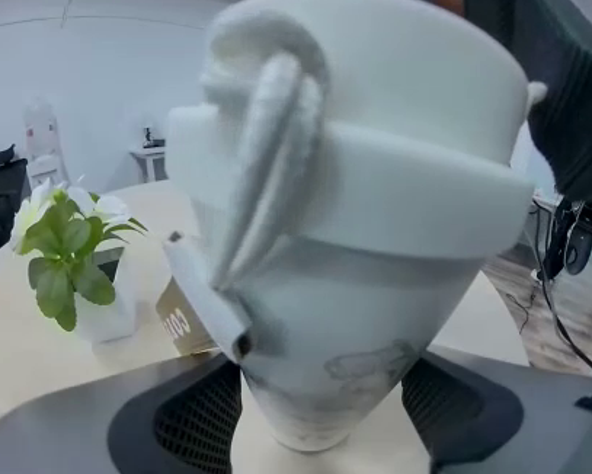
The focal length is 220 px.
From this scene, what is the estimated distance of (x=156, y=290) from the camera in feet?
0.785

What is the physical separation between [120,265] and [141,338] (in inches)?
2.77

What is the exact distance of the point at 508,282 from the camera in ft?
5.056

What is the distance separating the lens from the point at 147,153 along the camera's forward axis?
1.720 metres

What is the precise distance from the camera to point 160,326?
7.63 inches

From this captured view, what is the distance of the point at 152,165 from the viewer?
174.4 cm

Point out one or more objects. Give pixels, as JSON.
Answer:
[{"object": "white tapered plastic bottle", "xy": [348, 313]}]

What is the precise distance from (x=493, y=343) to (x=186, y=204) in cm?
61.0

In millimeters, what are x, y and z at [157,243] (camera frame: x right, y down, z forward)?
(-226, 10, 335)

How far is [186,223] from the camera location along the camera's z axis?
1.335ft

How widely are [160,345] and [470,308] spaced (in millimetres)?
346

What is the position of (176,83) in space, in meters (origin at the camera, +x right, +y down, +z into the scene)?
(-1.310, -1.633, 1.974)

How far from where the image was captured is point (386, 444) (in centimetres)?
10.6

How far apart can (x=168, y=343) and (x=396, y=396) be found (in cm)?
20.1

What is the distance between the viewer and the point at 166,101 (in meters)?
1.978
